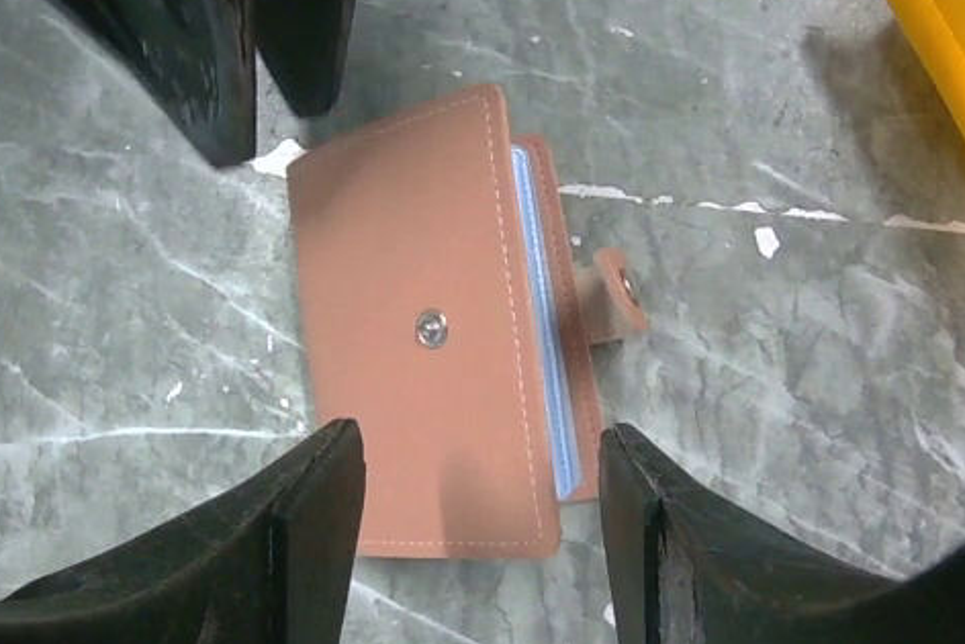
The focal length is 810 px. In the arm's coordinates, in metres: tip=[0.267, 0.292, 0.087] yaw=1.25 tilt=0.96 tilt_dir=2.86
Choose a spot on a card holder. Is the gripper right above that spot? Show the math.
Card holder: at (456, 324)
Where the gripper would land: (502, 426)
Error right in the picture ≈ -0.011 m
Error up in the picture ≈ 0.023 m
Picture right, in the arm's axes = (cos(yaw), sin(yaw)) = (cos(1.25), sin(1.25)) = (0.315, 0.949)
Picture up, in the arm's axes = (-sin(yaw), cos(yaw)) = (-0.949, 0.315)
Move = error right · picture right + error up · picture up = -0.011 · (0.315, 0.949) + 0.023 · (-0.949, 0.315) = (-0.025, -0.003) m
Target = tip + move = (0.267, 0.292) + (-0.025, -0.003) = (0.242, 0.289) m
Length of the move = √((-0.025)² + (-0.003)²) = 0.025 m
Lined up (within 0.02 m)? 0.025 ≥ 0.02, so no
